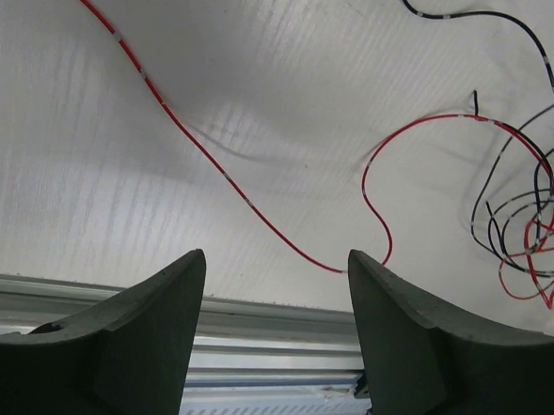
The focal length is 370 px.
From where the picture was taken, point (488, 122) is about 18.5 cm away.
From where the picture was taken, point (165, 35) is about 12.7 cm away.
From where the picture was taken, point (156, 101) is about 14.0 cm away.
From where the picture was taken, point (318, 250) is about 21.7 cm away.
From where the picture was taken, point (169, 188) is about 16.5 cm away.
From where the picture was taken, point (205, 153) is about 15.9 cm away.
